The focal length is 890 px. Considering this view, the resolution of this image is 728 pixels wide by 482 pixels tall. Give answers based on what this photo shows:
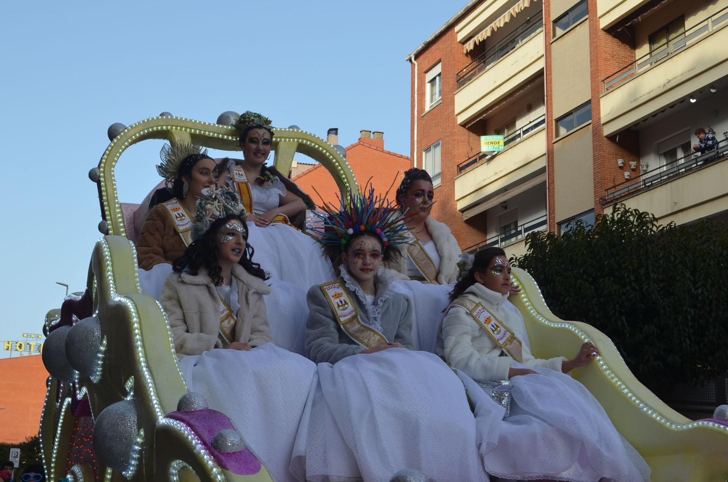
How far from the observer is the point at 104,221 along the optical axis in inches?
265

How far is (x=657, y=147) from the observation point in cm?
2174

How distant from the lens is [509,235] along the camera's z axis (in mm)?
26262

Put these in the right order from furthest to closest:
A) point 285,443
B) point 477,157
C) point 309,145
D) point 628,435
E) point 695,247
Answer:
point 477,157, point 695,247, point 309,145, point 628,435, point 285,443

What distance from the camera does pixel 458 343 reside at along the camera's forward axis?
533 cm

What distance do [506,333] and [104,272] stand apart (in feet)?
7.99

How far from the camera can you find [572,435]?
4.40 metres

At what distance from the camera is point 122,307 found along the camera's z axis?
14.4 ft

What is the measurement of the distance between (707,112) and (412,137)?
13.1 meters

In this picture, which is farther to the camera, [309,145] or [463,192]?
[463,192]

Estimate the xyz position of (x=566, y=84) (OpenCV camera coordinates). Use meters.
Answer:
(5.46, -4.21, 23.86)

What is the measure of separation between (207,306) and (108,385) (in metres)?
0.78

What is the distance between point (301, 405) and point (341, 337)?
1031 mm

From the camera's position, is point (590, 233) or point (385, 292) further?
point (590, 233)

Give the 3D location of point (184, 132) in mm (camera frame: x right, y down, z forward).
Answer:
(-1498, -902, 7379)

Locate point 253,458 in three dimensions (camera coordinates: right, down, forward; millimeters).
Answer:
(-400, 793, 3222)

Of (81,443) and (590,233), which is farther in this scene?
(590,233)

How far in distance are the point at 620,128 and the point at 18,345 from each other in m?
53.6

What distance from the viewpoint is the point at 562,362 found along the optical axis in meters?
5.46

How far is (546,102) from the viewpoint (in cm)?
2456

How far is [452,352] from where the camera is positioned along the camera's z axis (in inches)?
208

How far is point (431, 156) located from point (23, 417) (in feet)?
93.4

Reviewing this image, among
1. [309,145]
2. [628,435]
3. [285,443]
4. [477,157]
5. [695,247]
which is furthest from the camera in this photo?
[477,157]
